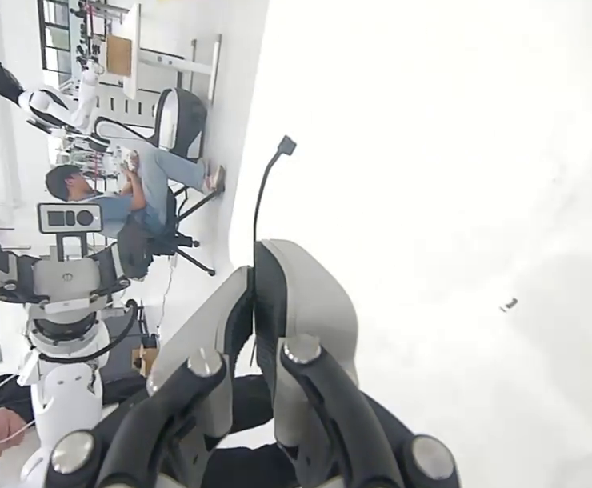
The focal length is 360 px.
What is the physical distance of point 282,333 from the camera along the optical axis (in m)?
0.100

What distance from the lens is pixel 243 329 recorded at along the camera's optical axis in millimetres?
109

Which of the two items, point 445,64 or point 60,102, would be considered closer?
point 445,64

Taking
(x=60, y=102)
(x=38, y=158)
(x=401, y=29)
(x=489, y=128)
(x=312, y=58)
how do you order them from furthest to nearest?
(x=38, y=158), (x=60, y=102), (x=312, y=58), (x=401, y=29), (x=489, y=128)

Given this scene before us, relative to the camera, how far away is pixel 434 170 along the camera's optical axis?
0.955ft

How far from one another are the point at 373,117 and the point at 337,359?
0.980ft

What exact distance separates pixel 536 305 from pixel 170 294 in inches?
157.21

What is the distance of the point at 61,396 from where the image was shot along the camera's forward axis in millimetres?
423

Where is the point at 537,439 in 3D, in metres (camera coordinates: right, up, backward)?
(0.141, -0.118, -0.226)

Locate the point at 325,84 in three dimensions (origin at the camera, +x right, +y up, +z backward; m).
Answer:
(0.028, 0.175, -0.412)

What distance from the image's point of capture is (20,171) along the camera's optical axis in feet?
17.101

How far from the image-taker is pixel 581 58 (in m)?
0.218

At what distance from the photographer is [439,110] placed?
29.0 centimetres

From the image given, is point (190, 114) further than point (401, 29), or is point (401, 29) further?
point (190, 114)

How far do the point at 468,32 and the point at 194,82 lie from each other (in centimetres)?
327.2

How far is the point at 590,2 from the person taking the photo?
215 millimetres

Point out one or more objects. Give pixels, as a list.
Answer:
- thin black zip tie (258, 204)

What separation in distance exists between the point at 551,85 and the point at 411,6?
5.68 inches
